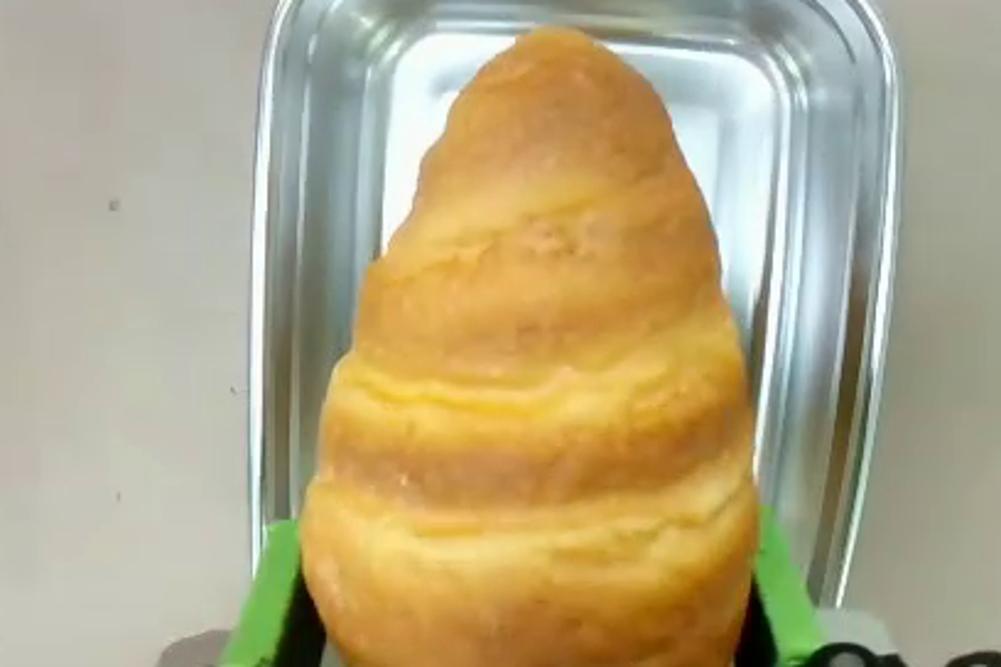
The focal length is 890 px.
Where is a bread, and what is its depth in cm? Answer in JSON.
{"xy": [538, 440], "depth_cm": 10.4}
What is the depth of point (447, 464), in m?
0.107
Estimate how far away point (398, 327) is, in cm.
11.2
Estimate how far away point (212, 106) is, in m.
0.226
